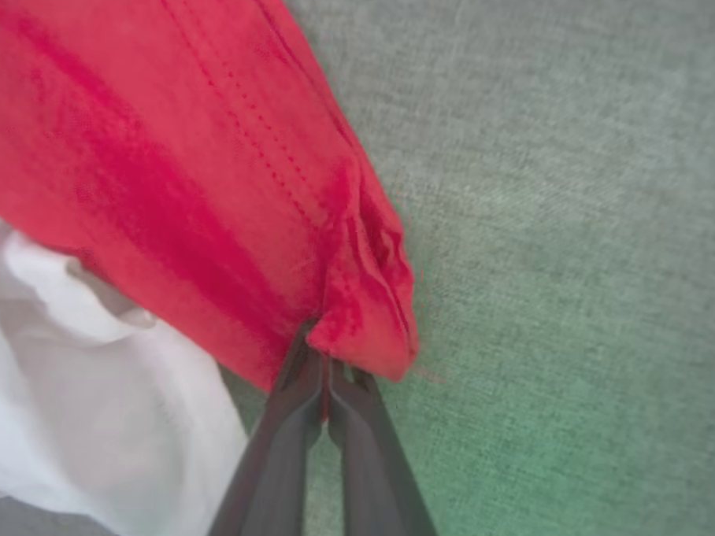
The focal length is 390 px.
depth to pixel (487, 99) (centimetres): 8.5
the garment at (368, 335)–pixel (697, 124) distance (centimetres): 8.1
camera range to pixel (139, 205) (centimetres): 8.7
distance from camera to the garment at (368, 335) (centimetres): 8.4
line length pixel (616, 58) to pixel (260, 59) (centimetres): 7.4
